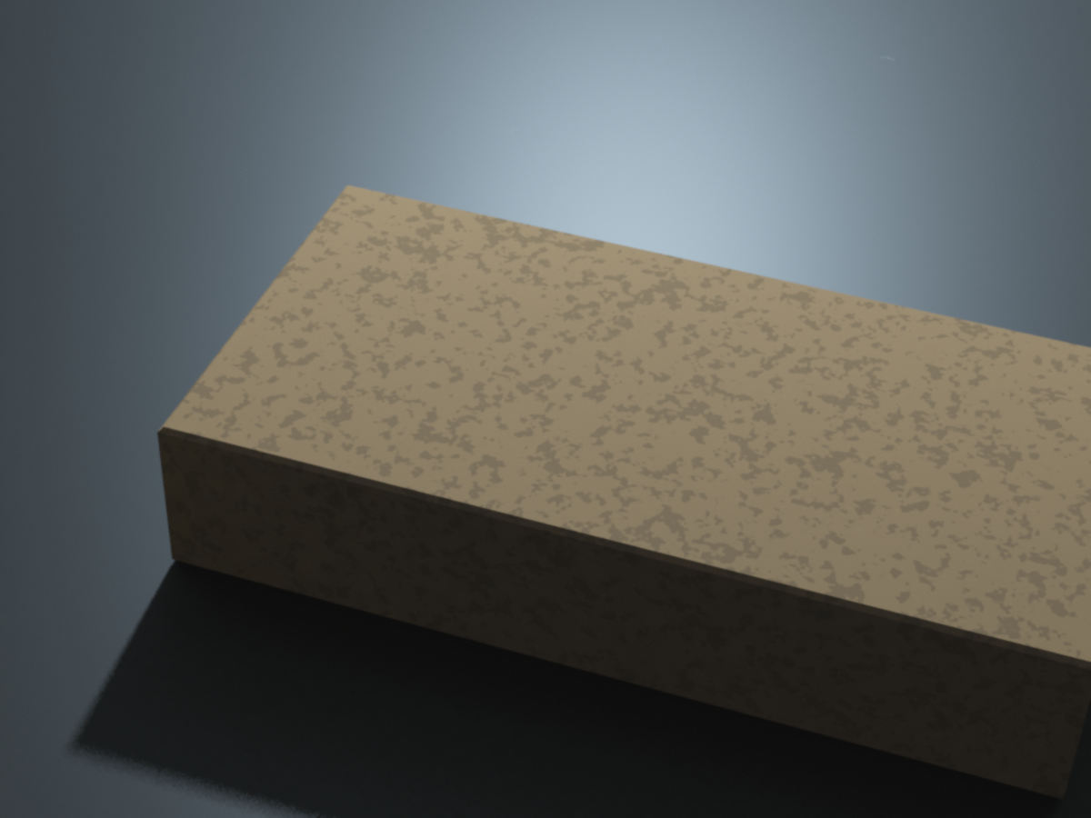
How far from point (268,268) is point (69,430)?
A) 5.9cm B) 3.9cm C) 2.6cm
A)
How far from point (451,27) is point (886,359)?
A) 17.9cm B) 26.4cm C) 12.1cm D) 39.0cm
A)
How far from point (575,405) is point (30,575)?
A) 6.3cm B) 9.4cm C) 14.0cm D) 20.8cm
B)
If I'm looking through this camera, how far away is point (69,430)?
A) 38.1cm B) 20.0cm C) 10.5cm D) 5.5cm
A)
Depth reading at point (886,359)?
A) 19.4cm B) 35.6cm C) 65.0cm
B)
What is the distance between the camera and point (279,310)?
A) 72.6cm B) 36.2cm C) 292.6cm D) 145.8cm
B)
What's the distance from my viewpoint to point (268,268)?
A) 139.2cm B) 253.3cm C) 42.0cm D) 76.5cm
C)
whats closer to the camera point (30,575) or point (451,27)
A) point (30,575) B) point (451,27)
A)
